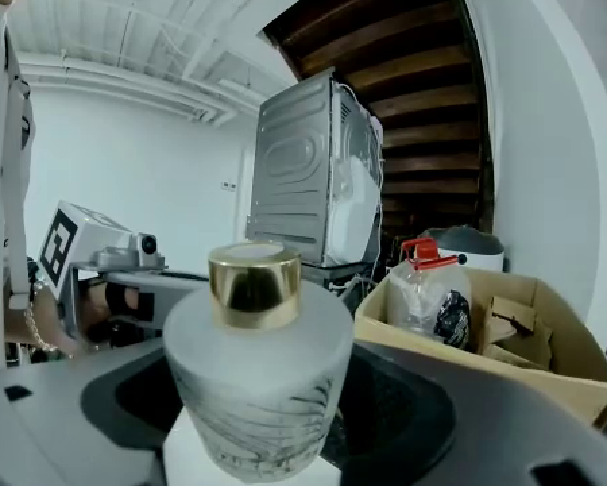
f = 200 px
Is the grey metal appliance at [317, 178] at less than 2 m from the camera? Yes or no? -> yes
depth from camera for the surface at [159, 116]
[m] Roughly is fine. Reply in plain English. -> 1.7 m from the camera.
Who's closer to the camera, the surface at [240, 150] or the surface at [165, 105]? Reply in plain English. -> Looks like the surface at [165, 105].
distance camera the surface at [267, 173]
[m] Roughly is fine. Reply in plain English. -> That's 1.0 m.
